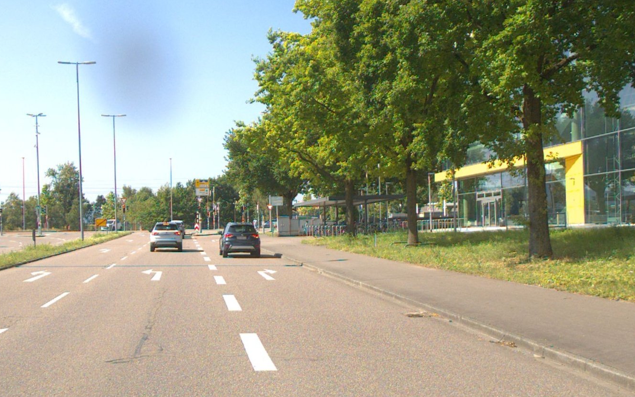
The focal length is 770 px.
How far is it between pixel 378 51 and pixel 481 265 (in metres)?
6.39

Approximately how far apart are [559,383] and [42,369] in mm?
5273

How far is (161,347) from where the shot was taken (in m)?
9.55

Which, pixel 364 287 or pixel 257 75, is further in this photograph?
pixel 257 75

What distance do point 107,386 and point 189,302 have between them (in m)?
8.03

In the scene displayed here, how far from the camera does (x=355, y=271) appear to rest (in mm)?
22216

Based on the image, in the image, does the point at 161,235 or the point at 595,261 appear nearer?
the point at 595,261

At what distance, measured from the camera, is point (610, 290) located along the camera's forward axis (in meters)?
13.8

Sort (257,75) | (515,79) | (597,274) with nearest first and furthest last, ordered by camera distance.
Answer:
(597,274), (515,79), (257,75)

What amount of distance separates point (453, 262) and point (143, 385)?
16291 mm

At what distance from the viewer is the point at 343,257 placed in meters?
30.0

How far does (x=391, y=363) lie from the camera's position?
8.58 metres

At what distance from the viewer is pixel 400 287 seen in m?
17.0

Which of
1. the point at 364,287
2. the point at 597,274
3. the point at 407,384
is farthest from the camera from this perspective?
the point at 364,287

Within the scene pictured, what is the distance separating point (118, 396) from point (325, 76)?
24.2 m

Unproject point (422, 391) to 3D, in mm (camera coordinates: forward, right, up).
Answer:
(7198, 980, -1714)

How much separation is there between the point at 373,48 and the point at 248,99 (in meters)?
25.4

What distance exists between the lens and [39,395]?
265 inches

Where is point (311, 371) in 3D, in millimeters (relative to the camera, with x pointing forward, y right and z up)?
(7982, -66, -1724)

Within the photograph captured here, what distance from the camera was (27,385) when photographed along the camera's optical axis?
7.19 metres

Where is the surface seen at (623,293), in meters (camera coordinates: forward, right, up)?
(13.47, 5.25, -1.56)

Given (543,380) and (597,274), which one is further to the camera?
(597,274)

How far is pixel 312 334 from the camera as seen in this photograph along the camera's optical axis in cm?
1086
